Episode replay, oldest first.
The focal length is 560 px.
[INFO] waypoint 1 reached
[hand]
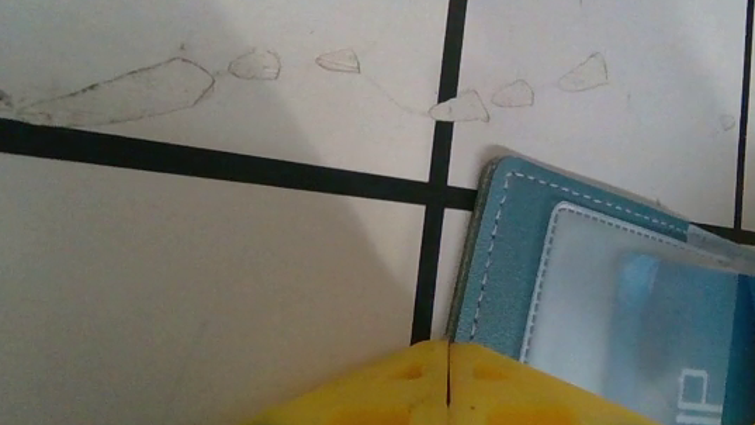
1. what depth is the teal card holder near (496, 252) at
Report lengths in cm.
Around 9.9 cm.
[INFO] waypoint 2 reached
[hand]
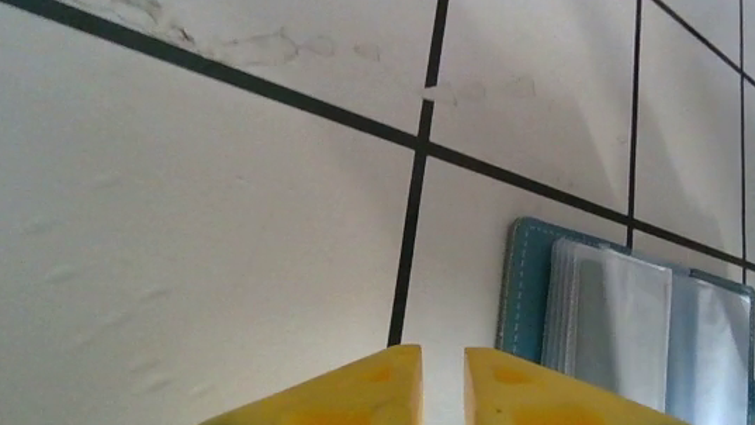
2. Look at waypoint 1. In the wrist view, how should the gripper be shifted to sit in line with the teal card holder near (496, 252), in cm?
Right 1.0 cm, up 1.5 cm.
